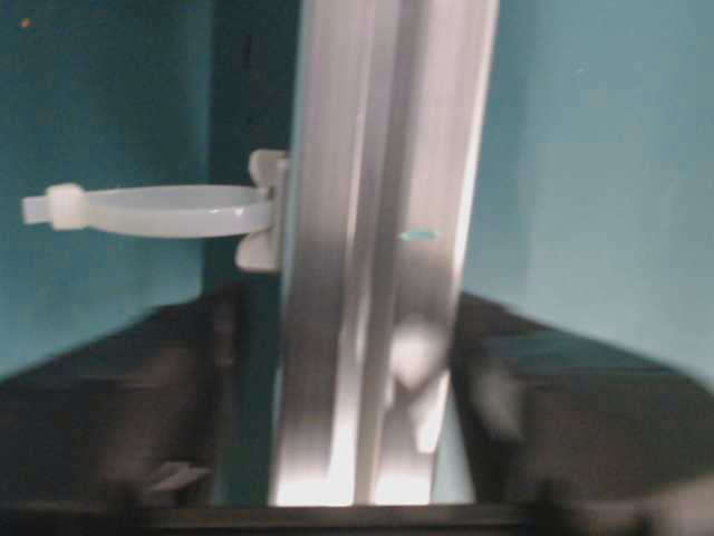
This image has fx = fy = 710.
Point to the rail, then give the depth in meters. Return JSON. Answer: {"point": [379, 223], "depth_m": 0.119}
